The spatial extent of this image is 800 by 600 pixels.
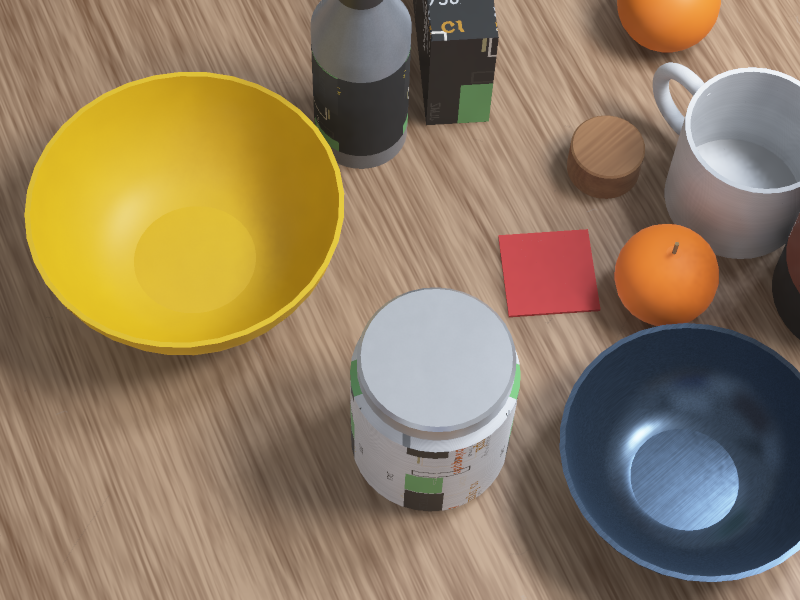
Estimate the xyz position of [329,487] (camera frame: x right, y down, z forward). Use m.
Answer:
(-0.040, 0.105, 0.978)

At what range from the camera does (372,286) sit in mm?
1037

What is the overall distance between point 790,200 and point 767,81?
0.078 metres

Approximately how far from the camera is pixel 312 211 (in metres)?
1.023

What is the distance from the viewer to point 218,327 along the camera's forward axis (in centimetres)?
101.3

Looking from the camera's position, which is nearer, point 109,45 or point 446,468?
point 446,468

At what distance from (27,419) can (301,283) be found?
0.572 feet

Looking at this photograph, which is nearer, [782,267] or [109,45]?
[782,267]

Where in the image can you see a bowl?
[688, 451]

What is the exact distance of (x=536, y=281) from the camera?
1.038 meters

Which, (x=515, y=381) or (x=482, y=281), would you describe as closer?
(x=515, y=381)

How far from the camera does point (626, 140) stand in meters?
1.056

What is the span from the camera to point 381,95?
1006 mm

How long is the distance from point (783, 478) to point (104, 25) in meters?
0.511

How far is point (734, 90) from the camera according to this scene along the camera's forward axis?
1035mm

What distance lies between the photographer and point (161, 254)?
1.039 metres

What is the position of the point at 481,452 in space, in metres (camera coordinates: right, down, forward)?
(0.043, 0.080, 0.909)

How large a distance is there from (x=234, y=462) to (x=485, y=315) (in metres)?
0.180
